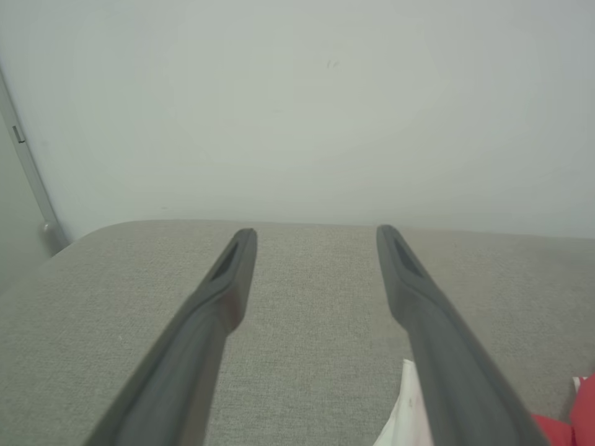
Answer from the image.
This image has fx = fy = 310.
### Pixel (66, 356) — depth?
Roughly 0.298 m.

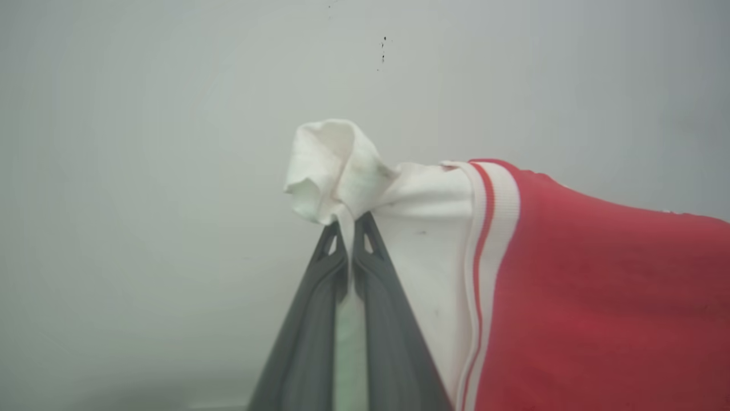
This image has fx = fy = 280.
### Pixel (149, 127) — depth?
Roughly 0.369 m.

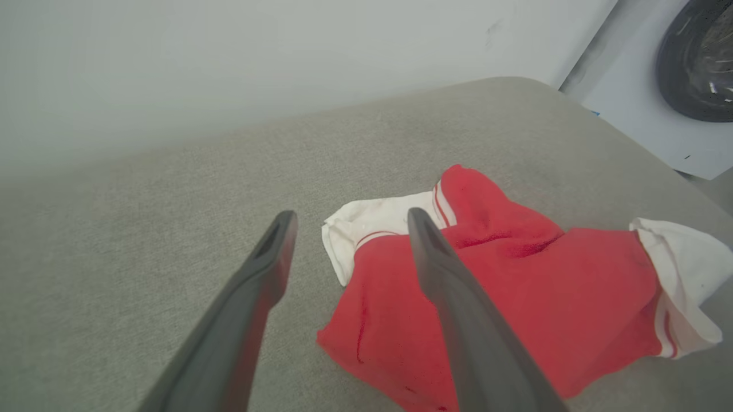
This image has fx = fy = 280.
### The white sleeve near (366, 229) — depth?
Roughly 0.244 m.

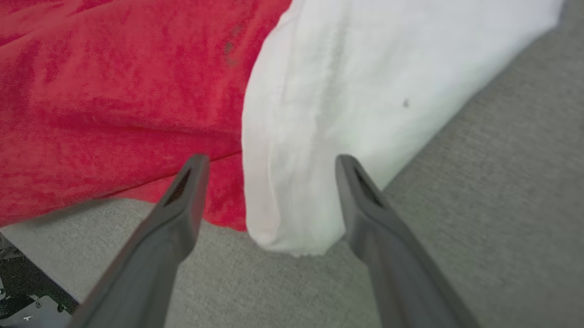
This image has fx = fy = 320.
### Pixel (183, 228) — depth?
Roughly 0.082 m.

